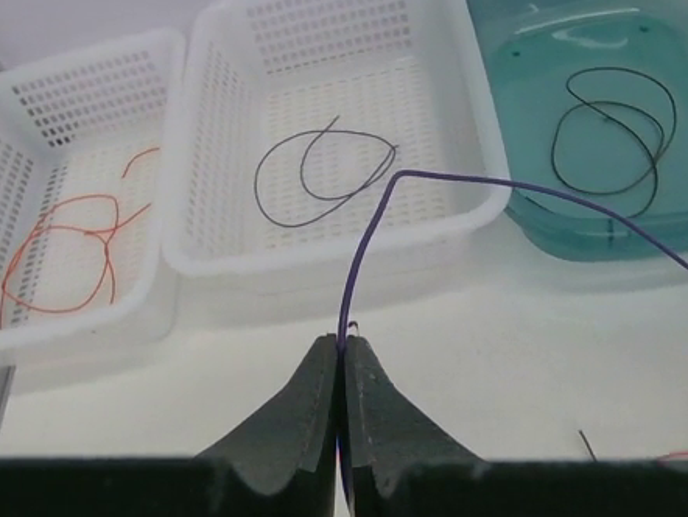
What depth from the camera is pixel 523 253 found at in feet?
1.671

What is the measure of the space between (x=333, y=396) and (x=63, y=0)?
66.5 centimetres

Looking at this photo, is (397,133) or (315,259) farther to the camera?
(397,133)

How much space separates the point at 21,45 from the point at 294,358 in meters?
0.473

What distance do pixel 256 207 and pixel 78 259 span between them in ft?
0.636

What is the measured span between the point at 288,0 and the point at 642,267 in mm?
427

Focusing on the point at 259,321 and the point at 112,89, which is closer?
the point at 259,321

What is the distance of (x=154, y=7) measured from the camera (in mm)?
645

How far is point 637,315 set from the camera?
45.7 cm

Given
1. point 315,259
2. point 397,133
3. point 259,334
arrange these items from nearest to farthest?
point 315,259 → point 259,334 → point 397,133

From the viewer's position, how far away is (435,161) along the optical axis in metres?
0.579

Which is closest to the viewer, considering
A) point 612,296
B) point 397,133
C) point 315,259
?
point 315,259

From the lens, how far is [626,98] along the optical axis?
22.63 inches

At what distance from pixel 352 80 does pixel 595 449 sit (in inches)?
17.54

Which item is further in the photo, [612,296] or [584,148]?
[584,148]

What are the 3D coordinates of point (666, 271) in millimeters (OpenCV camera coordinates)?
(252, 10, 471)

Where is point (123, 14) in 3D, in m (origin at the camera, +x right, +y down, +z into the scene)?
(-0.232, -0.256, 0.649)

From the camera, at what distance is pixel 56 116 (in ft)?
2.296

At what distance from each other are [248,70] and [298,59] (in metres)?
0.056

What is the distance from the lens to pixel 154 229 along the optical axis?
0.479 metres

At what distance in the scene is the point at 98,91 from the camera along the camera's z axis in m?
0.678

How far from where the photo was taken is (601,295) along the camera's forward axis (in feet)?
1.552

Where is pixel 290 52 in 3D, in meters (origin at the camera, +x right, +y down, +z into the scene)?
(-0.058, -0.224, 0.672)
